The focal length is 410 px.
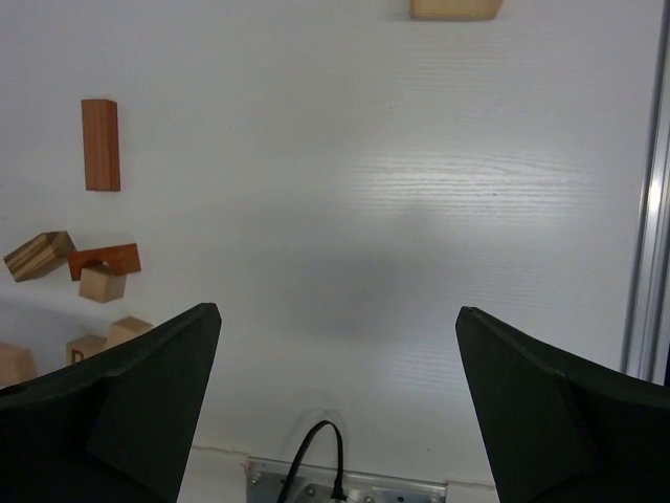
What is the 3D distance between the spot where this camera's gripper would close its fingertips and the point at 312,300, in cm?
25.5

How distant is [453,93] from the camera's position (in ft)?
1.170

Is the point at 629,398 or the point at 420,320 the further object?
the point at 420,320

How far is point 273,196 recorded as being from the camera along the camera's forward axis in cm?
39.5

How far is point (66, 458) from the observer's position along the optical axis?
0.221ft

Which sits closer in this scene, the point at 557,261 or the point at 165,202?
the point at 557,261

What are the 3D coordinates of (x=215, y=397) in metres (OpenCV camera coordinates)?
(-0.135, 0.149, 0.433)

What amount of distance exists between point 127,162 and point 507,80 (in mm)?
371

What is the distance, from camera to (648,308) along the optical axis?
0.351 m

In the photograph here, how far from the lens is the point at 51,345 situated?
461mm

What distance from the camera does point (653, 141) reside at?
336mm

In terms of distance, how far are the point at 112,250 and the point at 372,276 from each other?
10.05 inches

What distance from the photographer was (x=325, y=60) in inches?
14.64

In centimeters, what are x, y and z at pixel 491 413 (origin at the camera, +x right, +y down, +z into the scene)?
(4.2, 4.4, 11.5)

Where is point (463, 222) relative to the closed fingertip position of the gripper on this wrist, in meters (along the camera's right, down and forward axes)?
(0.111, -0.052, 0.220)

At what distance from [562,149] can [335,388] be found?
301 mm

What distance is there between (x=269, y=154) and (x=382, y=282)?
0.530ft

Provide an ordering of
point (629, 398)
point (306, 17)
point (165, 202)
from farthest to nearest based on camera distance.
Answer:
1. point (165, 202)
2. point (306, 17)
3. point (629, 398)

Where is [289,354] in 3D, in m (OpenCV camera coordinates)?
(-0.053, 0.098, 0.413)

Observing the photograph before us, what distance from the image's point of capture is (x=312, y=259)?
39.6cm

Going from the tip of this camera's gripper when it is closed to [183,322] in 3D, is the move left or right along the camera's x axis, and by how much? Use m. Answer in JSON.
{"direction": "left", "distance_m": 0.044}

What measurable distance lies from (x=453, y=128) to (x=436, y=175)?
0.142 feet

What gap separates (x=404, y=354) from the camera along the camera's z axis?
0.392 meters

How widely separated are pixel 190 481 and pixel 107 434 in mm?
438

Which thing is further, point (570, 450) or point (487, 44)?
point (487, 44)

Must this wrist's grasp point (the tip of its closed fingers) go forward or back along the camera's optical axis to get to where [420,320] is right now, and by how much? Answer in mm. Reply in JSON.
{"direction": "forward", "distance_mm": 237}

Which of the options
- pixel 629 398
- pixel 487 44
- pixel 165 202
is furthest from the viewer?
pixel 165 202
